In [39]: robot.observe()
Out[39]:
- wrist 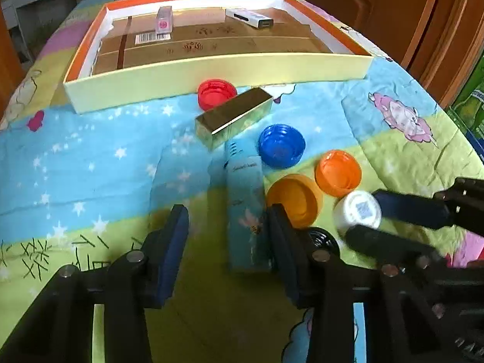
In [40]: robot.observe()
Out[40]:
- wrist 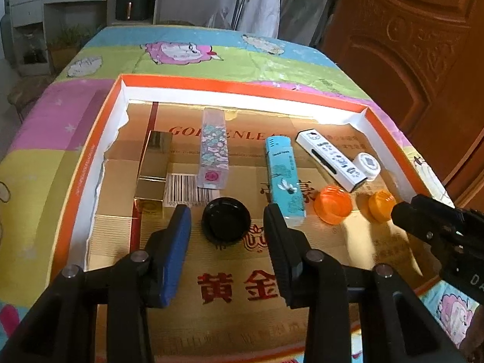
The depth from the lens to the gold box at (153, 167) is 147 mm.
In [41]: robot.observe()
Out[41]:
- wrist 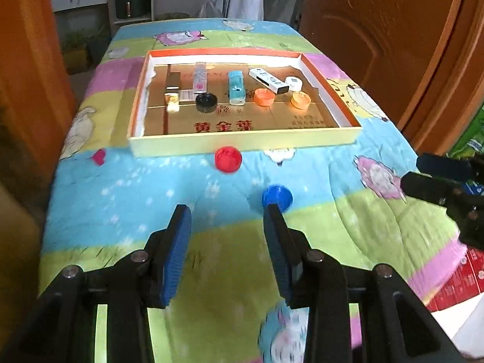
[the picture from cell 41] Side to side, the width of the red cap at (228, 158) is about 30 mm.
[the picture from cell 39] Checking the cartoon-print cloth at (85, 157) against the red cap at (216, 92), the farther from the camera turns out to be the red cap.
